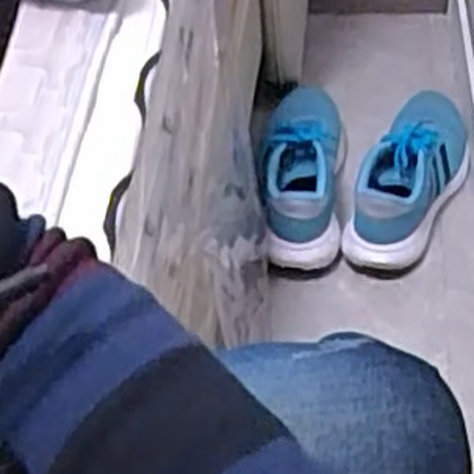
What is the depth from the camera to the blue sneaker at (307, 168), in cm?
124.4
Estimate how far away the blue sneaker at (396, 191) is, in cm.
124.2
